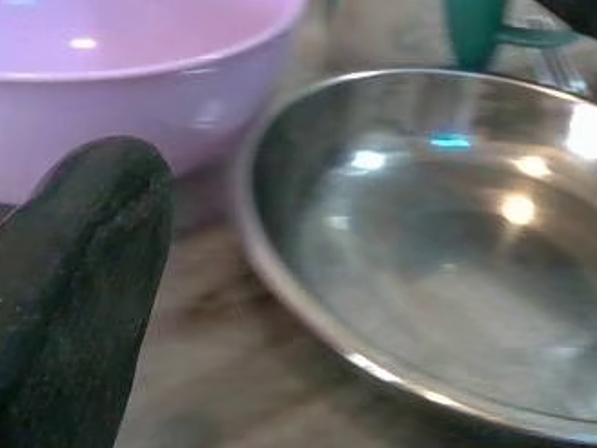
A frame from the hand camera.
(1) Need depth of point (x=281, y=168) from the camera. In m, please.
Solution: 0.214
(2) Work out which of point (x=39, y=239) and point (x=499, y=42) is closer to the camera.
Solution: point (x=39, y=239)
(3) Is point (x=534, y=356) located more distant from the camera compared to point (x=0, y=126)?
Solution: Yep
